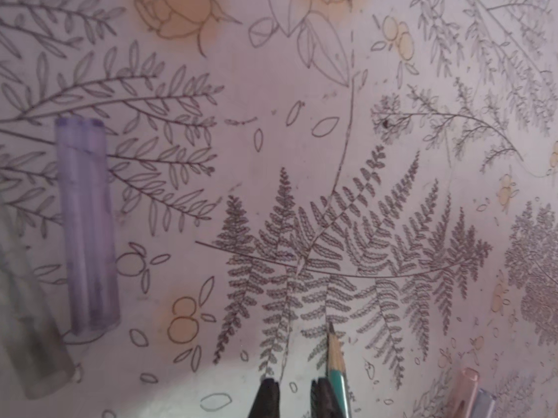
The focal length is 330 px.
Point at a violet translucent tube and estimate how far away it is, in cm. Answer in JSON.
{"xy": [87, 229], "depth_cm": 7.8}
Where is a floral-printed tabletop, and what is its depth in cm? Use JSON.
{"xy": [451, 48], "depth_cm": 14.1}
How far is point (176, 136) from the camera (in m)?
0.087
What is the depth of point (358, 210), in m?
0.124
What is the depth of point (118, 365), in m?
0.086
